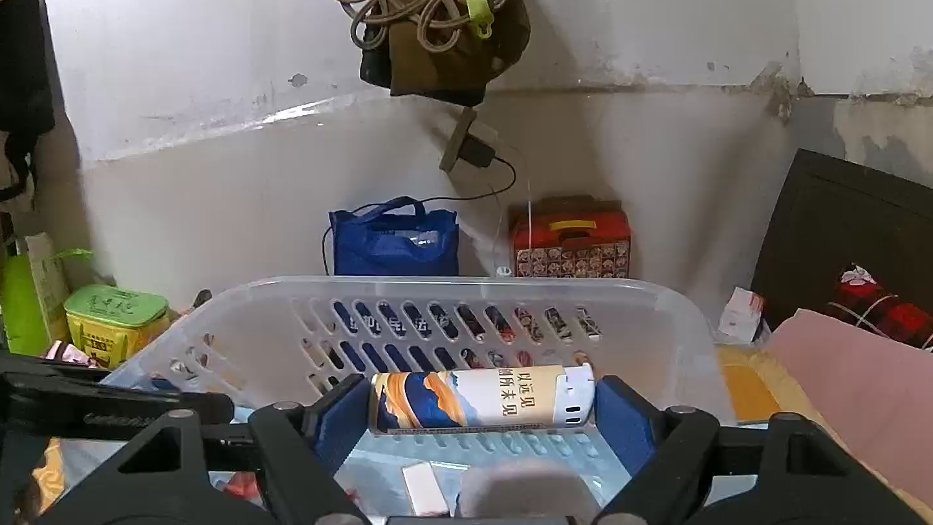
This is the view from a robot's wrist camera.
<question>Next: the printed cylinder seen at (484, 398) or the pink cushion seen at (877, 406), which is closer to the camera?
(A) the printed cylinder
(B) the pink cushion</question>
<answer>A</answer>
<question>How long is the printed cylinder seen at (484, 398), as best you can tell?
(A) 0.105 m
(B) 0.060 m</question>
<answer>B</answer>
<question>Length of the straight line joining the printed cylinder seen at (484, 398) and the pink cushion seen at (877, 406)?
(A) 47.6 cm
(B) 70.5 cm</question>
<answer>B</answer>
